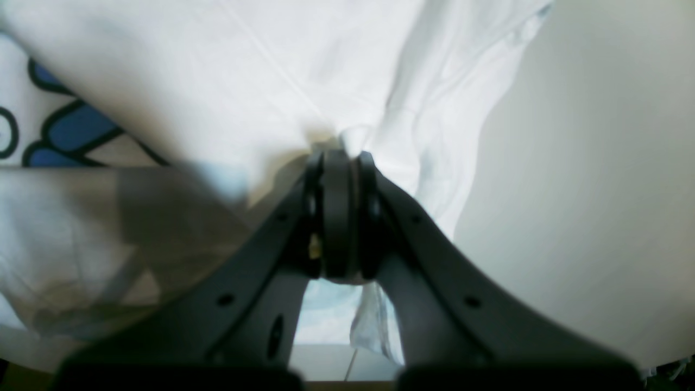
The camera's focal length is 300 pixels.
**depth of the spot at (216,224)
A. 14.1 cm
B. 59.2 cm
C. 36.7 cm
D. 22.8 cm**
A

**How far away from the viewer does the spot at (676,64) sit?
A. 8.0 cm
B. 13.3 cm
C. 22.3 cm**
C

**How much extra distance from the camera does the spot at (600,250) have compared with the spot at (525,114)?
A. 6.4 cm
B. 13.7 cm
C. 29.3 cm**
A

